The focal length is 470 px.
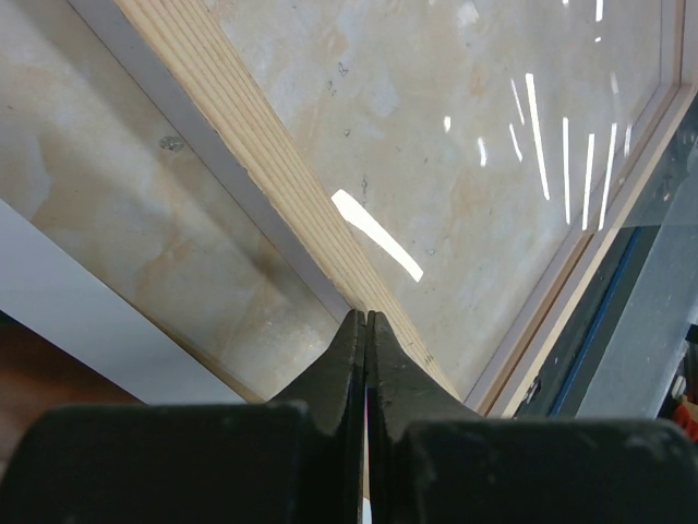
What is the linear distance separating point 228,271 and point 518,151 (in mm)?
162

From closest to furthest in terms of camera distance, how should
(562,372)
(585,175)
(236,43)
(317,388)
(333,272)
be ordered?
1. (317,388)
2. (236,43)
3. (333,272)
4. (585,175)
5. (562,372)

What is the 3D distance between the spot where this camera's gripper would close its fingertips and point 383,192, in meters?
0.050

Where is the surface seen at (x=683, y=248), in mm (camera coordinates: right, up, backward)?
(395, 16, -537)

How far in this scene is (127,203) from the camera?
4.42 inches

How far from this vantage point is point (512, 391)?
0.870ft

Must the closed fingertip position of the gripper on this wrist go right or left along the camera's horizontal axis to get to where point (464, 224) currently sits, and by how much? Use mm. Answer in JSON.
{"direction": "right", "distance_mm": 47}

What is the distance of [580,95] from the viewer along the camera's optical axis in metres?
0.262

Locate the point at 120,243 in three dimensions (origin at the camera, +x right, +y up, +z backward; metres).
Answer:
(-0.054, 0.004, -0.114)

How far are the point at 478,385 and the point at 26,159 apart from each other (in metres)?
0.236

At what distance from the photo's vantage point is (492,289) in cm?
25.0

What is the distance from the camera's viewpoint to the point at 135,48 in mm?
104

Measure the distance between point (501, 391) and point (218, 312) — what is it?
190 millimetres

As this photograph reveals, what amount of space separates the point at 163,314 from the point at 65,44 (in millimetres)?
66

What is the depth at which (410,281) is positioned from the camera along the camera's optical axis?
0.197 metres

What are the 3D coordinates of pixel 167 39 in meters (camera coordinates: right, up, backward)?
(-0.038, 0.047, -0.100)

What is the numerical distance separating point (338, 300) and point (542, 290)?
169mm

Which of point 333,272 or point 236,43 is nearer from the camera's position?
point 236,43

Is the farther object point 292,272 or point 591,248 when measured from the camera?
point 591,248

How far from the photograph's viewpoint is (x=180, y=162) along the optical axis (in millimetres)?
118

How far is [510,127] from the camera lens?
220 millimetres

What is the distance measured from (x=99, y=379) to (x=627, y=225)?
1.276ft

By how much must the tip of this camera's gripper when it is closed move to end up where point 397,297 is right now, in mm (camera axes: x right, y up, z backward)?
(15, 5, -46)

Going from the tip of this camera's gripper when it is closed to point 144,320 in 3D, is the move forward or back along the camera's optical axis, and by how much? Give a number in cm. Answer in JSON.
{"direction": "back", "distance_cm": 3.2}

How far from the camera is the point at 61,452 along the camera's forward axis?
0.104 feet

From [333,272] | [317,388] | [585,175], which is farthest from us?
[585,175]

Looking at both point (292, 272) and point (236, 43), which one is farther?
point (292, 272)
